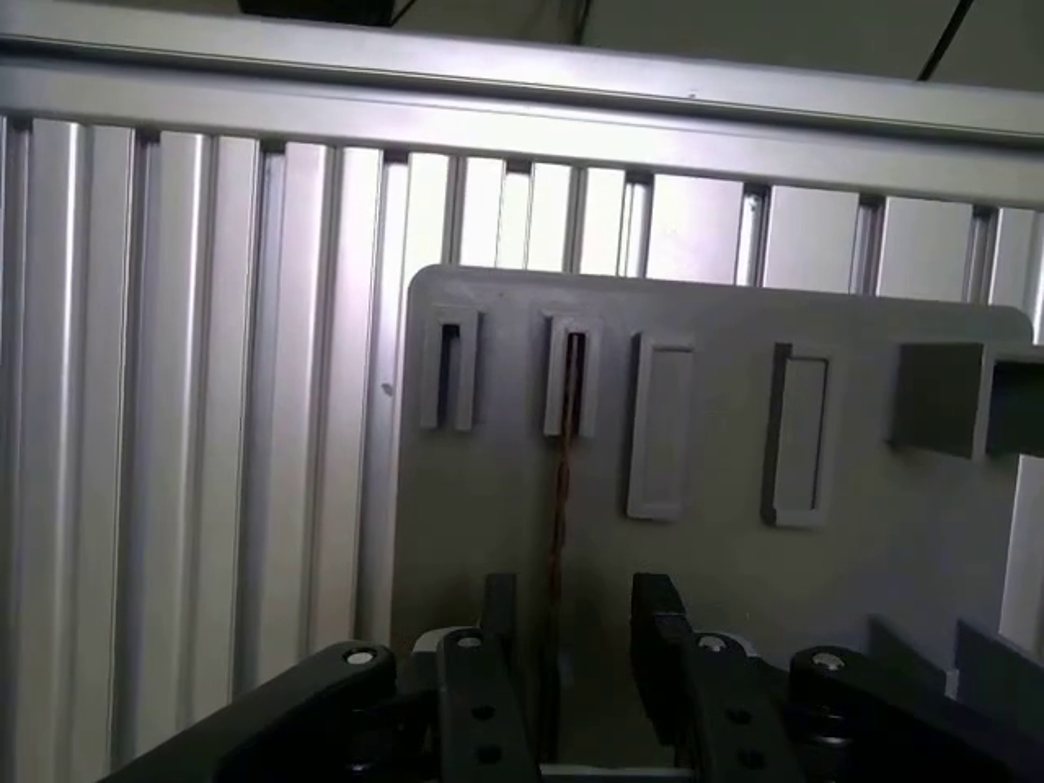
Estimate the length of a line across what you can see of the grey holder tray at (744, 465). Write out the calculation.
Real size ~ 20.6 cm
Edges: (398, 506), (1006, 547)
Size in pixels = sqrt((1006 - 398)**2 + (547 - 506)**2) = 609 px
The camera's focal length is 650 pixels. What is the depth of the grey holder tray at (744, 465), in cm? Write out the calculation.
Distance = focal length * real size / size in pixels = 650 * 20.6 / 609 = 22.0 cm
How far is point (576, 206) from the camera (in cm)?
21.1
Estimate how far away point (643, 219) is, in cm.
21.2
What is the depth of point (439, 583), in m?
0.21
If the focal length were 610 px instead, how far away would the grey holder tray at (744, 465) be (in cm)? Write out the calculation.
Distance = focal length * real size / size in pixels = 610 * 20.6 / 609 = 20.6 cm
